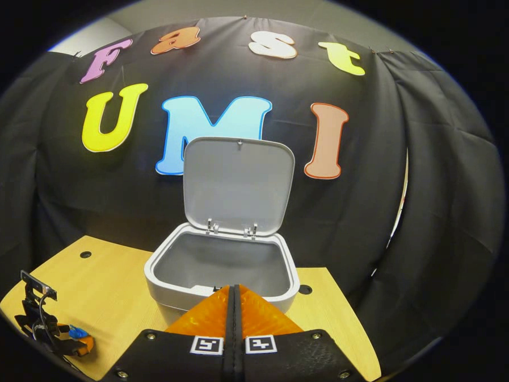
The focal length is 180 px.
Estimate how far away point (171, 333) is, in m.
0.06
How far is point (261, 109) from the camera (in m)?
0.46
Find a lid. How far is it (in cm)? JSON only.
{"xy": [238, 169], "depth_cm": 29.8}
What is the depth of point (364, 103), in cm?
42.8
